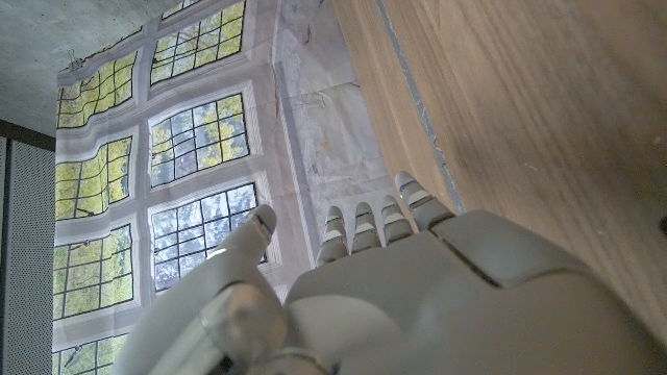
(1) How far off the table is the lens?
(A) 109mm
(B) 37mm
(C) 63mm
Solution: A
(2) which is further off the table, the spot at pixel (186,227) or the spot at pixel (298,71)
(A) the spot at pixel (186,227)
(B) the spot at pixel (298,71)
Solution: A
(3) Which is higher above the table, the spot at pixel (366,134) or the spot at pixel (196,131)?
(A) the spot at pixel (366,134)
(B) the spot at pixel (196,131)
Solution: B
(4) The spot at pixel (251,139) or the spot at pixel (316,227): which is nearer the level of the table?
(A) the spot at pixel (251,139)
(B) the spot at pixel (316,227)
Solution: B
